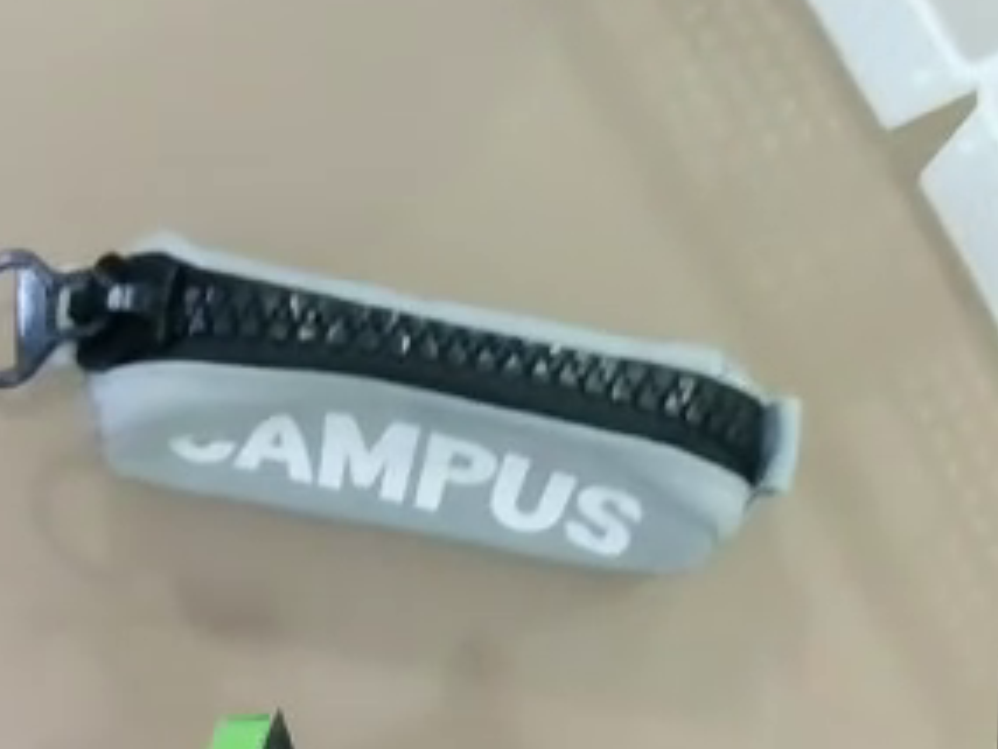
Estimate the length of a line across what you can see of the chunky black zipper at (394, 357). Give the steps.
Actual size ≈ 20.7 cm
Edges: (64, 302), (765, 420)
Size in the image = √((765 − 64)² + (420 − 302)²) = 711 px
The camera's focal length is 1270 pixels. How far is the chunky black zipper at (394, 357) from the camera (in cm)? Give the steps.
Distance from the camera = focal length × actual size / size in the image = 1270 × 20.7 / 711 = 37.0 cm
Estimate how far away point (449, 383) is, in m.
0.337
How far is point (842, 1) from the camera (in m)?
0.480
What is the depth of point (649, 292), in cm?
45.9
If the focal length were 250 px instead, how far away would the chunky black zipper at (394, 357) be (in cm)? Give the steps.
Distance from the camera = focal length × actual size / size in the image = 250 × 20.7 / 711 = 7.3 cm
